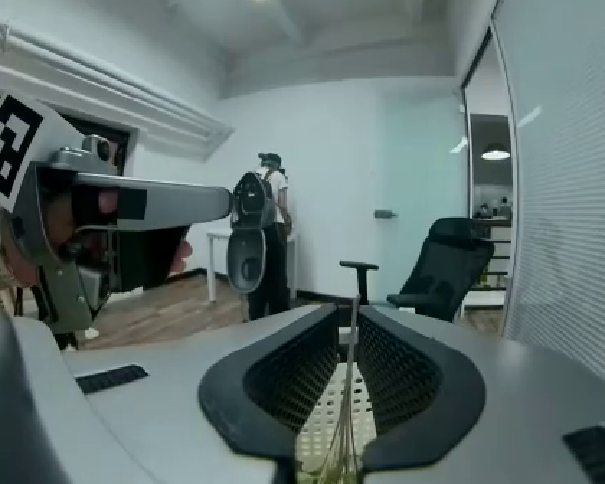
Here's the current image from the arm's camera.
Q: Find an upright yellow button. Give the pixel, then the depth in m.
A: I'd need a view that shows the upright yellow button, and this one doesn't.
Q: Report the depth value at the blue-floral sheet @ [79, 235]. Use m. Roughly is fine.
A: I don't see a blue-floral sheet.
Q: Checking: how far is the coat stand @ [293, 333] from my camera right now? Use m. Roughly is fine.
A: The camera can't see the coat stand from here.
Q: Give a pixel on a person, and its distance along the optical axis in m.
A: [277, 182], 1.7 meters
